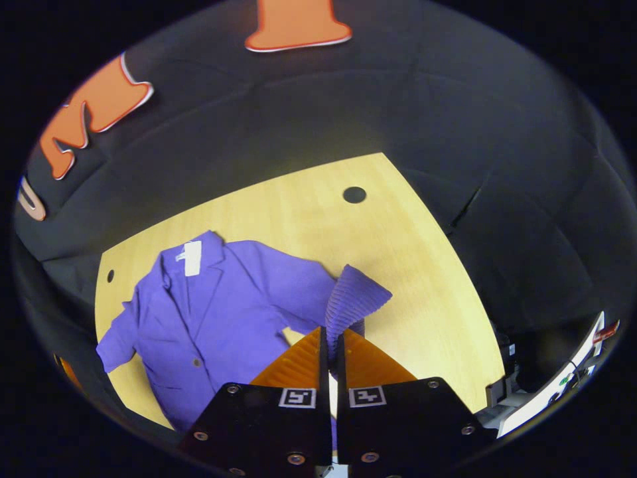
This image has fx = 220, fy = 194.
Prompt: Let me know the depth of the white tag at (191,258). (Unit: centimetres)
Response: 43.6

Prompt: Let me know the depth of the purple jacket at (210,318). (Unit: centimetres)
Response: 34.1

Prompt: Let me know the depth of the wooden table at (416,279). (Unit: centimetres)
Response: 34.6

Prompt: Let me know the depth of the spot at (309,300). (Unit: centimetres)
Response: 35.3

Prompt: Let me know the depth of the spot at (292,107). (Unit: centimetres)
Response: 32.8

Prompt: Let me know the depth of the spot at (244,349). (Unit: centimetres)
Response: 29.8

